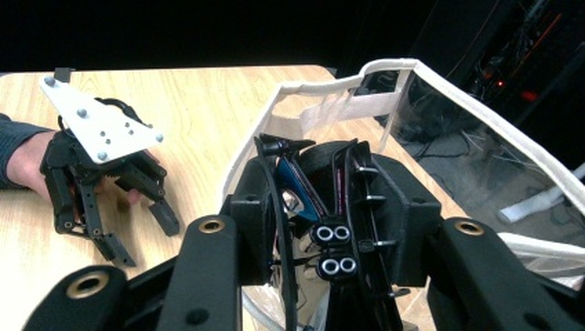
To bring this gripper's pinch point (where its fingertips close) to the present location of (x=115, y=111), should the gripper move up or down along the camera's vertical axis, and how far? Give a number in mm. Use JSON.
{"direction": "up", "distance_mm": 52}

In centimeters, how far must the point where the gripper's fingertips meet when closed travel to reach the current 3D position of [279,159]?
1.9

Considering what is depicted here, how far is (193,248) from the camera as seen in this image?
6.4 cm

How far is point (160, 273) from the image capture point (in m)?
0.067

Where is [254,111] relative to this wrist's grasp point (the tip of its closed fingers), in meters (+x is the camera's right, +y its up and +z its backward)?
(-0.075, 0.103, -0.422)

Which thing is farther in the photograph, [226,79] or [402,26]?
[402,26]

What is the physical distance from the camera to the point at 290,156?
0.333 ft

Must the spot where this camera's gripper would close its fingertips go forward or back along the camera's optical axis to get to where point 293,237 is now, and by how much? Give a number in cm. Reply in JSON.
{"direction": "back", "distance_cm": 2.2}

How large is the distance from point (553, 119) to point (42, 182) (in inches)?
87.19

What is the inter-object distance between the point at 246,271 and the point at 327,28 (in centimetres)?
145.7

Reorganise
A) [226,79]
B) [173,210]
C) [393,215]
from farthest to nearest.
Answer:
[226,79], [173,210], [393,215]

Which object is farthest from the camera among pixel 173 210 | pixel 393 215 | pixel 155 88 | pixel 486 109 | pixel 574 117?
pixel 574 117

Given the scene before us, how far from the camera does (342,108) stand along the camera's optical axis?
29.9cm

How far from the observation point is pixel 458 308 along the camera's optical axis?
0.202ft

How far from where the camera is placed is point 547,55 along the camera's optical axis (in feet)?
4.740

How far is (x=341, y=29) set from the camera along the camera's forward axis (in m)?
1.399

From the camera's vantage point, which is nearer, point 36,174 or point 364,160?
point 364,160

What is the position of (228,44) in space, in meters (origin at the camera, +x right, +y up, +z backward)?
(-0.266, 0.502, -1.249)

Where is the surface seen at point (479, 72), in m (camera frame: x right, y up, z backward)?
(0.969, 0.480, -1.541)

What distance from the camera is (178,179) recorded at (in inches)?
15.28

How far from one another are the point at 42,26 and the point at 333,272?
4.315 ft

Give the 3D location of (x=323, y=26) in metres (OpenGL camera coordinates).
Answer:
(0.143, 0.626, -1.354)

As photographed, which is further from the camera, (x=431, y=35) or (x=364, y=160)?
(x=431, y=35)

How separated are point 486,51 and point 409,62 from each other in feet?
5.527

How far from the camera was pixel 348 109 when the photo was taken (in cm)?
31.0

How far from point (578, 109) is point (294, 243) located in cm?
212.3
